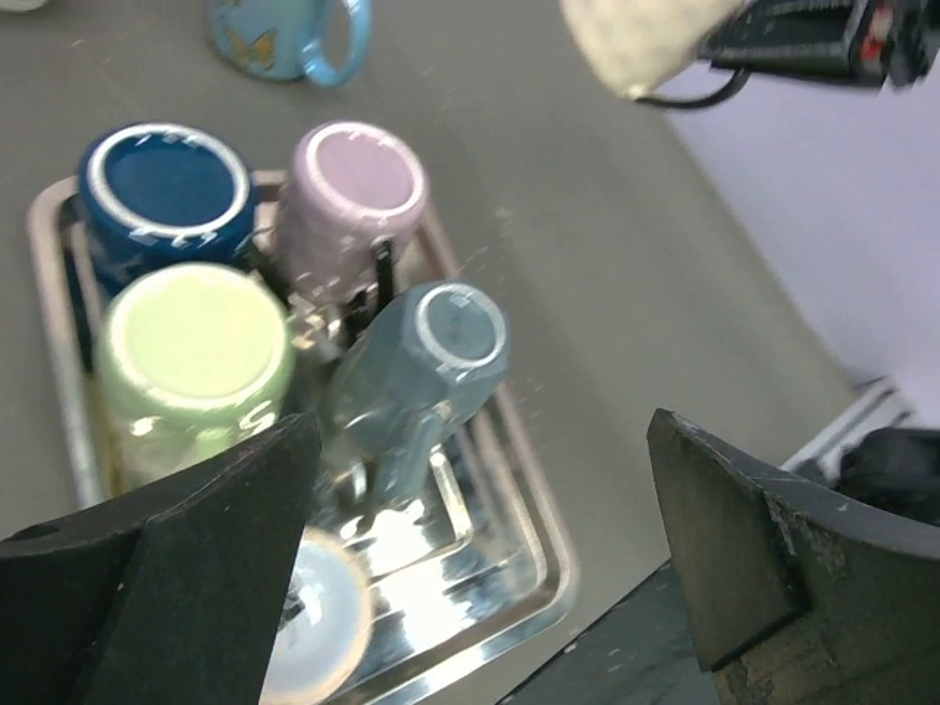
<question>Left or right: where is the dark blue mug at <168, 194> relative to the jaws? Use a full sentence.</question>
<answer>Aligning the TCP with the dark blue mug at <168, 194> requires a shift to the left.</answer>
<question>Tell me the distance from the viewpoint to the metal tray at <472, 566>. Use a full sentence.</question>
<answer>From the lens, the metal tray is about 14.1 inches away.</answer>
<question>Project the fingertip-to-dark blue mug at <168, 194> vector onto the approach axis: how long is it? Use a full sentence.</question>
<answer>Looking down the gripper's axis, the fingertips are behind the dark blue mug at <168, 194> by 6.2 inches.</answer>
<question>How far must the arm move sideways so the gripper is aligned with the metal tray? Use a full sentence.</question>
<answer>In the left-right direction, the metal tray is displaced from the claw by 0.2 inches left.</answer>
